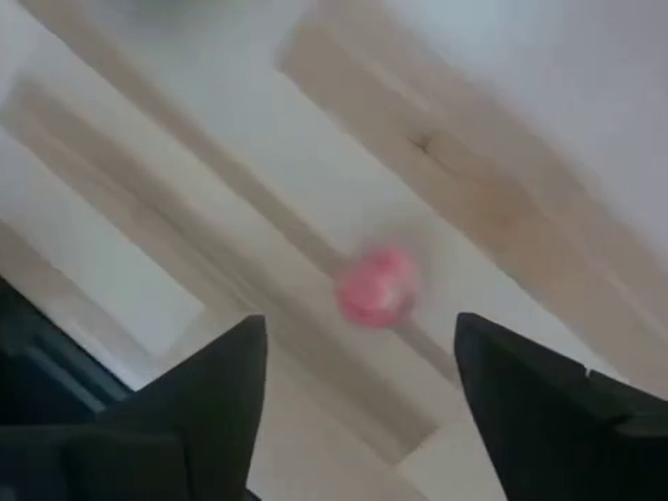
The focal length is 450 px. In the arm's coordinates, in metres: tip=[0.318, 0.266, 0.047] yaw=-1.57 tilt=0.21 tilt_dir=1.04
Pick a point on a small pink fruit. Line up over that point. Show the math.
Small pink fruit: at (377, 284)
Spot straight below the gripper: (375, 266)
Gap right in the picture ≈ 0.001 m
Gap up in the picture ≈ -0.006 m
Picture right, in the arm's axes = (cos(yaw), sin(yaw)) = (cos(-1.57), sin(-1.57)) = (0.001, -1.000)
Picture up, in the arm's axes = (-sin(yaw), cos(yaw)) = (1.000, 0.001)
Move = gap right × picture right + gap up × picture up = 0.001 × (0.001, -1.000) + (-0.006) × (1.000, 0.001) = (-0.006, -0.001) m
Target = tip + move = (0.318, 0.266) + (-0.006, -0.001) = (0.312, 0.265) m
Distance to move = √((-0.006)² + (-0.001)²) = 0.006 m
Lined up to begin with (within 0.02 m)? 0.006 < 0.02, so yes
